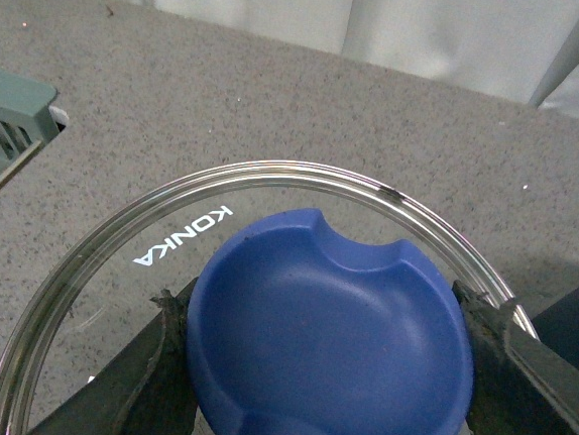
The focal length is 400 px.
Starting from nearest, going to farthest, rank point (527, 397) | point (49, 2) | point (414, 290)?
point (527, 397) → point (414, 290) → point (49, 2)

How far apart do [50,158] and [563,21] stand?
1.313ft

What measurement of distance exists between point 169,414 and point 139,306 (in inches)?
5.98

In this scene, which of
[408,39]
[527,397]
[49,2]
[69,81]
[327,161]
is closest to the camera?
[527,397]

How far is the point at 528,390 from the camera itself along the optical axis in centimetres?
7.0

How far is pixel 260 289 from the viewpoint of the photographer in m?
0.092

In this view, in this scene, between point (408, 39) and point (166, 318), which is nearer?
point (166, 318)

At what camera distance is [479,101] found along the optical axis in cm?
37.4

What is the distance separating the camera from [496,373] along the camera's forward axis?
0.079 m

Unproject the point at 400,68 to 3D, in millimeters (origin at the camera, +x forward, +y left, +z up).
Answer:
(395, -109, 146)

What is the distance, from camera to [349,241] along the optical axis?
0.098 meters

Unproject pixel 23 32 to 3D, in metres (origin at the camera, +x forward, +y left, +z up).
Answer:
(0.368, 0.245, 0.170)

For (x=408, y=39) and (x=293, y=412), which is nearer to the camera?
(x=293, y=412)

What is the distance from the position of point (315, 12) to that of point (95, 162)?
0.238 metres

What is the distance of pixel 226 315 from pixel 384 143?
0.263 meters

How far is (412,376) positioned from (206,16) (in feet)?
1.360

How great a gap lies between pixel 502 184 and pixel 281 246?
0.890 ft

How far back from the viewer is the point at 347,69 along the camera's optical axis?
0.382 metres

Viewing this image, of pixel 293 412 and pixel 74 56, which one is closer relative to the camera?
pixel 293 412

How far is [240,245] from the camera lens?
9.0cm

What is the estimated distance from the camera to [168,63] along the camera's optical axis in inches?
14.09

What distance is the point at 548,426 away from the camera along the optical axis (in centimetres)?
6.6

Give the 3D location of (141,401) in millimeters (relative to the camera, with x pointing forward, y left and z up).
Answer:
(64, 24, -30)
